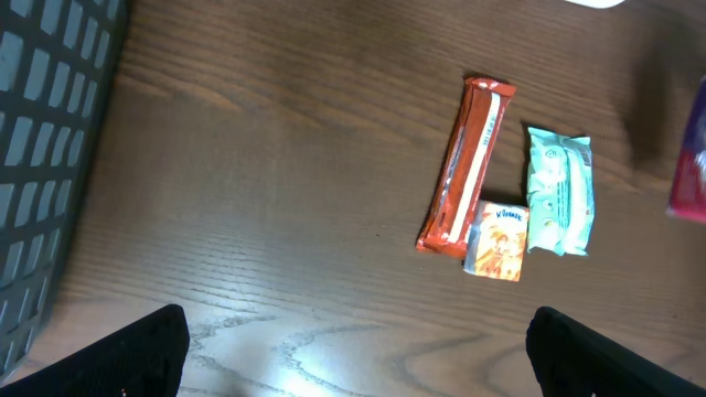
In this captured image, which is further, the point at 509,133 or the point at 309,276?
the point at 509,133

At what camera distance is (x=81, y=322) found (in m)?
0.305

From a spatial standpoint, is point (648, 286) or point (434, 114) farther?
point (648, 286)

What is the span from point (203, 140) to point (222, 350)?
0.630 feet

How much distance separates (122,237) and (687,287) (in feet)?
2.031

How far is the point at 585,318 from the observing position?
1.323ft

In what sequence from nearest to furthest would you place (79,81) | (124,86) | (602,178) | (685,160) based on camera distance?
(79,81), (124,86), (685,160), (602,178)

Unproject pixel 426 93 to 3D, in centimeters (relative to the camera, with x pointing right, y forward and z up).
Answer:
(7.0, 35.4, 10.5)

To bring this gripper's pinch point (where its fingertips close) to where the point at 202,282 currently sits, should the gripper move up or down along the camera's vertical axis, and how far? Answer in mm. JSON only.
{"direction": "down", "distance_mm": 41}

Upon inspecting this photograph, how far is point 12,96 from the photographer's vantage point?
184mm

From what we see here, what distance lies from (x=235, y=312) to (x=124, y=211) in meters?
0.132

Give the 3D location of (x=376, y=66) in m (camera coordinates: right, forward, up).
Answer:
(0.020, 0.343, 0.127)

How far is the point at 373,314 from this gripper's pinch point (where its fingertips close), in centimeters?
27.3

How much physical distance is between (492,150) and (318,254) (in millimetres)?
207

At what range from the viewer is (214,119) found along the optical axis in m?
0.317

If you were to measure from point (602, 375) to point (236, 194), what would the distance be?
0.302 m

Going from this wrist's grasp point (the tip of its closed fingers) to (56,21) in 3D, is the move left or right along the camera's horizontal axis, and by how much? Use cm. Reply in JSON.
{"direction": "left", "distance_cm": 17.3}

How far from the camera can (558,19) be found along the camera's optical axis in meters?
0.377

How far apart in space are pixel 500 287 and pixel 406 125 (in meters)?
0.199

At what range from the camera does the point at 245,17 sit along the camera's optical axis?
1.043 ft

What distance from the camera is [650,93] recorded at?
40.4 cm

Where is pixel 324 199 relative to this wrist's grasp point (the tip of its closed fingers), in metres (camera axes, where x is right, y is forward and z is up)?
(-0.028, 0.245, 0.034)

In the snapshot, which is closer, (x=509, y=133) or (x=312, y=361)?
(x=312, y=361)

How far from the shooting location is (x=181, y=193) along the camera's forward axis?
1.034 feet

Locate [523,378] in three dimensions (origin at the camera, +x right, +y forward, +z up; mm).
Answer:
(185, 392, -198)

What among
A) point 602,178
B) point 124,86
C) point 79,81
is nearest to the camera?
point 79,81

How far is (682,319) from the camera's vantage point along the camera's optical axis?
42.9cm
